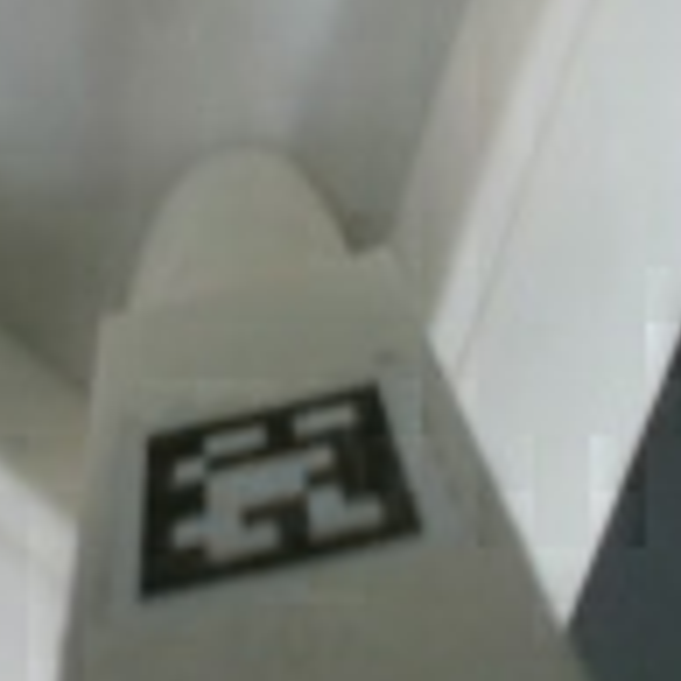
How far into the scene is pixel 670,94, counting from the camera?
It's about 12.5 centimeters away.

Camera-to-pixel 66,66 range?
Estimated at 14.1 centimeters.

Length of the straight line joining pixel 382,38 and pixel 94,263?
About 4.2 centimeters apart.

